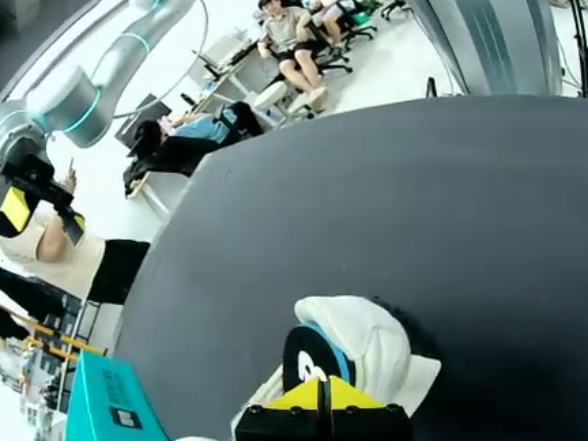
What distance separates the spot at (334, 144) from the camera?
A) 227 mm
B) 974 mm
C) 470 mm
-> C
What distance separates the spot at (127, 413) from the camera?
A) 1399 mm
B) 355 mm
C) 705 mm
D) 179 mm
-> B
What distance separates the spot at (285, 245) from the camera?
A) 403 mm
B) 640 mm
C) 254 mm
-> A
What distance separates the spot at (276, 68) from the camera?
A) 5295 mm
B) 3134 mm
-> B
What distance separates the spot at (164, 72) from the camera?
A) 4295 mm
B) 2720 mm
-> B
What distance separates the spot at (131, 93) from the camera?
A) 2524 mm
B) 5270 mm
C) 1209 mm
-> A
